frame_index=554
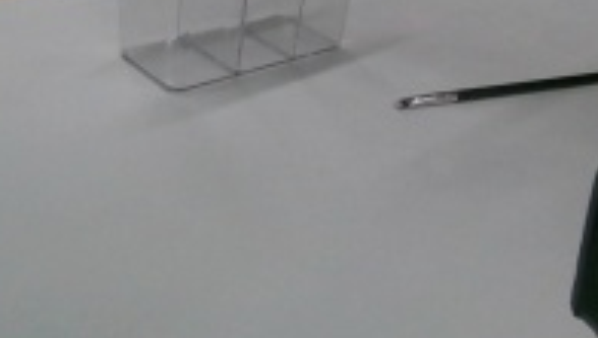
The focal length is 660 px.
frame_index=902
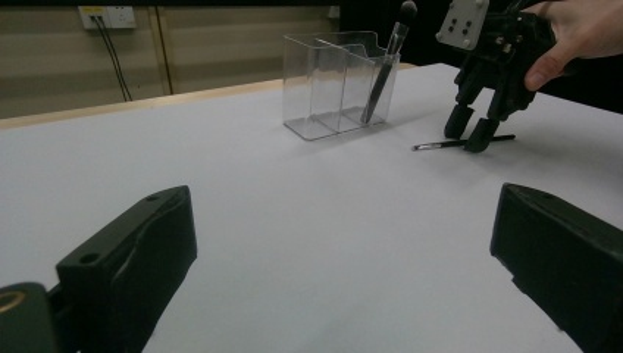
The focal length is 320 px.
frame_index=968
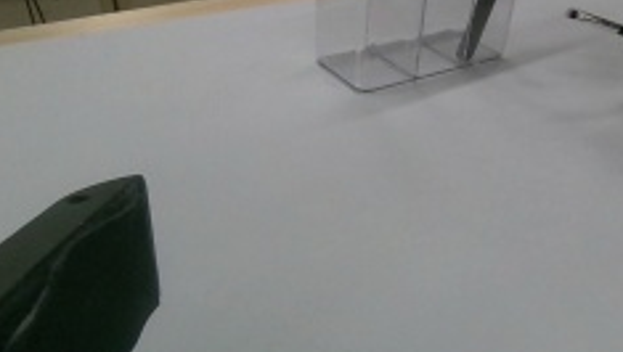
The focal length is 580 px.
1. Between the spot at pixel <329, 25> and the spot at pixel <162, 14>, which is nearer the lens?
spot at pixel <329, 25>
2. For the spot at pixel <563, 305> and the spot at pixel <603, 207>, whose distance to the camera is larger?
spot at pixel <603, 207>
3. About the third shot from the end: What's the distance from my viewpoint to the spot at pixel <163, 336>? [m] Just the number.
0.206
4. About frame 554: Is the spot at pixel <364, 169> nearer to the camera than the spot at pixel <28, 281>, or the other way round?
spot at pixel <28, 281>
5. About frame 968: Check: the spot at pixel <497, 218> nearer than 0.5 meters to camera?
yep
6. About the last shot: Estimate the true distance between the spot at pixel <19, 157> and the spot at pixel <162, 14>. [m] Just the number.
0.258
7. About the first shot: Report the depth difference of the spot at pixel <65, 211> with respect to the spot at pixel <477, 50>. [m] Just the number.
-0.187
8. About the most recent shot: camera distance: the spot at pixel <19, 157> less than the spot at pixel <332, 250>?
nope
